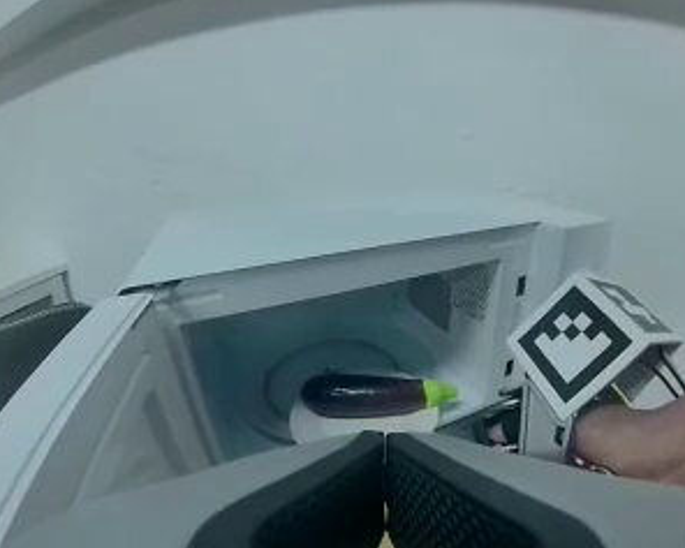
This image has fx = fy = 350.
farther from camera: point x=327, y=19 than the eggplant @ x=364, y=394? yes
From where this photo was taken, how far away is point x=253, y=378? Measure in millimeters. 457 mm
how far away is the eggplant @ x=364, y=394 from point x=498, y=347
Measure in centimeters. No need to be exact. 15 cm
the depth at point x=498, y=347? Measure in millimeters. 351 mm
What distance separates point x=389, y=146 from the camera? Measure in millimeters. 627 mm
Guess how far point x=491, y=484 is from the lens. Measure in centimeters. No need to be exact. 7 cm
